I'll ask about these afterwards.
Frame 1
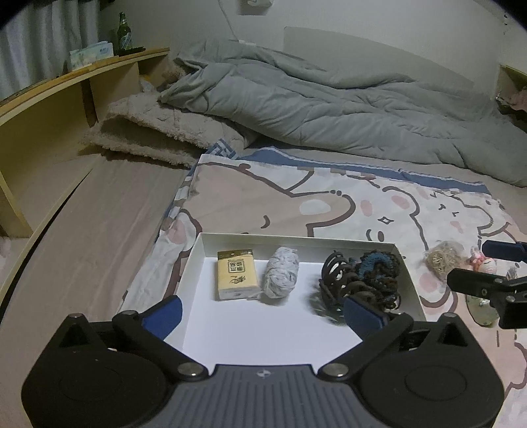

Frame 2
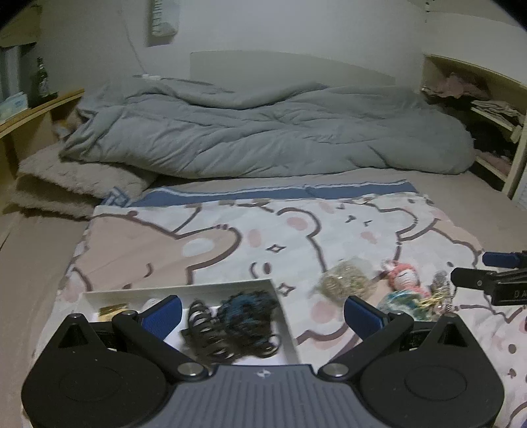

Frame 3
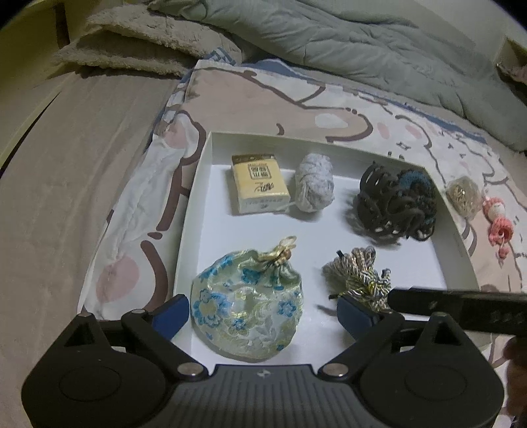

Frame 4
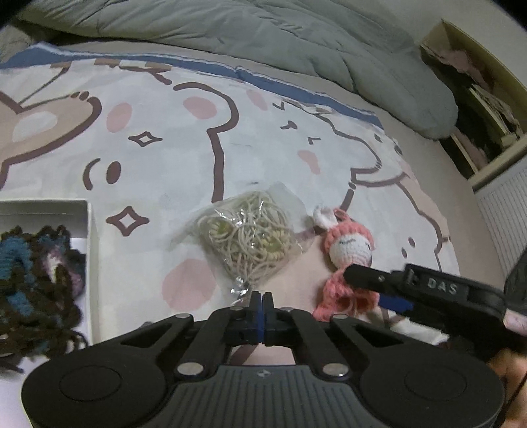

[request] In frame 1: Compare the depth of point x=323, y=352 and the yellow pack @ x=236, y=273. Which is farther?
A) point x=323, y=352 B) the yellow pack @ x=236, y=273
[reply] B
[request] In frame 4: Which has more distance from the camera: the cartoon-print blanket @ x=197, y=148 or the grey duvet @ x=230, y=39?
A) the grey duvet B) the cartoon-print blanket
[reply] A
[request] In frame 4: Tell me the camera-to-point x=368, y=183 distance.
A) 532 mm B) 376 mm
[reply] B
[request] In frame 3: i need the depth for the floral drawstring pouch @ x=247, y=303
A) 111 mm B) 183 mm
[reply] B
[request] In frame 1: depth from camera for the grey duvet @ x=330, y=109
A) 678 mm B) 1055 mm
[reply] A
